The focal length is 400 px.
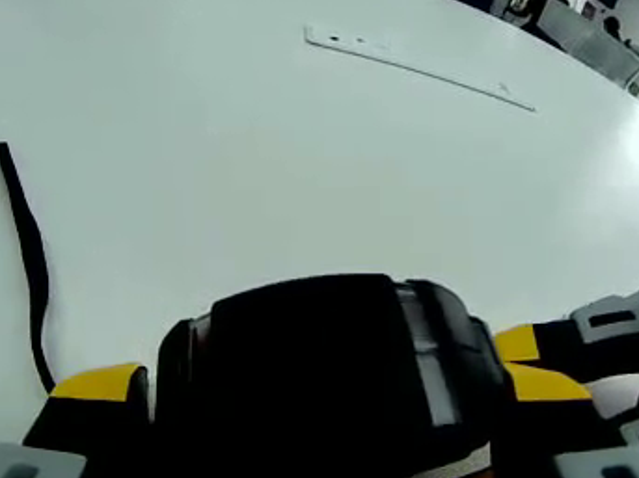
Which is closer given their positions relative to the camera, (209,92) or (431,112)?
(209,92)

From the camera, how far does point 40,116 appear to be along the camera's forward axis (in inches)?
7.47

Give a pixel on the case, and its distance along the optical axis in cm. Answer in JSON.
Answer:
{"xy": [308, 391], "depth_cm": 6.6}

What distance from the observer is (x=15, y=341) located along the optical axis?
0.378 ft

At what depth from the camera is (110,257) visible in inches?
6.00

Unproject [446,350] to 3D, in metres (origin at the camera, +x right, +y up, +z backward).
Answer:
(0.024, -0.022, -0.071)

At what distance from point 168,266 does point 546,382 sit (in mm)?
145

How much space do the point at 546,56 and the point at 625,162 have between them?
449mm

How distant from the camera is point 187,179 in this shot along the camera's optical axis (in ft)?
0.636

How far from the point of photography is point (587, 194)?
1.052ft

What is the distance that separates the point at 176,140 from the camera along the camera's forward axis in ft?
0.688

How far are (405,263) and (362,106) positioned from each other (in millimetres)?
148

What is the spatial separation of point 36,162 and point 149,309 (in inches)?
4.34

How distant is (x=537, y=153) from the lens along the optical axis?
1.115 feet

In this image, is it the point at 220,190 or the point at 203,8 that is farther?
the point at 203,8

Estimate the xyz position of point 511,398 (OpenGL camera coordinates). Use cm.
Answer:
(4.5, -4.0, -8.2)

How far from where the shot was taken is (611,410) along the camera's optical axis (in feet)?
0.534
